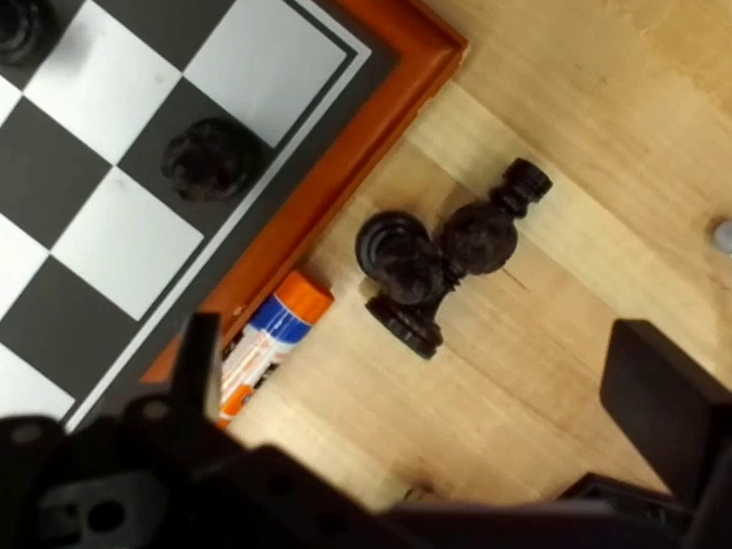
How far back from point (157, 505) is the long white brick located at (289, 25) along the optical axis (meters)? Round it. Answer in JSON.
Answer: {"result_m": null}
Find the distance between the glue stick located at (276, 325) and the camera. Answer in meters. Round it. Answer in JSON.
Answer: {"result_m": 0.26}
